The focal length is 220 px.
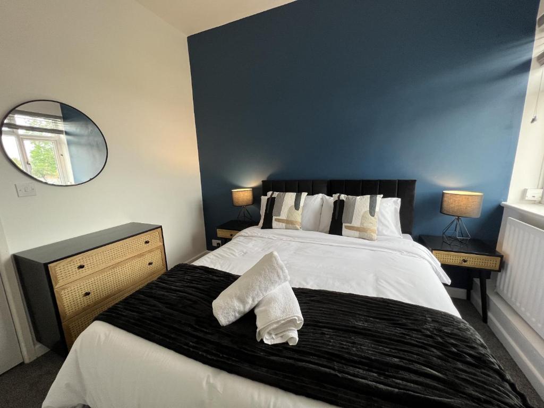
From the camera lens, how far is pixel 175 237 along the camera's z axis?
2941 millimetres

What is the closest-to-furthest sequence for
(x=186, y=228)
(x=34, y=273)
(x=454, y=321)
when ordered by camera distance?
(x=454, y=321) < (x=34, y=273) < (x=186, y=228)

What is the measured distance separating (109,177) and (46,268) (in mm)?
1007

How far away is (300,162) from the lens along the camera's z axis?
8.66 ft

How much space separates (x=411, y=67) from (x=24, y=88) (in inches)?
124

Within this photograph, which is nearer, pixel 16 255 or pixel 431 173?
pixel 16 255

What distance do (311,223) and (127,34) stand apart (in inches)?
106

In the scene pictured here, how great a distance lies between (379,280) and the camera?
4.33ft

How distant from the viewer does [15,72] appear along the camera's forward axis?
154 cm

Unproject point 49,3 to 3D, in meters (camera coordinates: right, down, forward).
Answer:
(-1.69, -1.52, 1.68)

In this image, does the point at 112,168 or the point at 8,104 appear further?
the point at 112,168

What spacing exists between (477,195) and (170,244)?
10.6ft

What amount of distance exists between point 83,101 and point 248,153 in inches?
65.7

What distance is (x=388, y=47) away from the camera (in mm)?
2119

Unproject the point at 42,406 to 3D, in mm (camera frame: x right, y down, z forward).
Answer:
(-1084, 956, 1046)

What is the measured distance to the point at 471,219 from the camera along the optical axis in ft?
6.80

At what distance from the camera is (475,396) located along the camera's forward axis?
67cm

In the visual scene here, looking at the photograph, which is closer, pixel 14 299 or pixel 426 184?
pixel 14 299

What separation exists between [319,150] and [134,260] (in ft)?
7.13

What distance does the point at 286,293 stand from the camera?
3.47 feet

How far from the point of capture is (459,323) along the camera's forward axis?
966 mm

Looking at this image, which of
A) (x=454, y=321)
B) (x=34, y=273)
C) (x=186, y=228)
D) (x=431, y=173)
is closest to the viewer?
(x=454, y=321)

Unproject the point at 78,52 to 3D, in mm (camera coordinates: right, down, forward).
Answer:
(-1638, -1287, 1876)
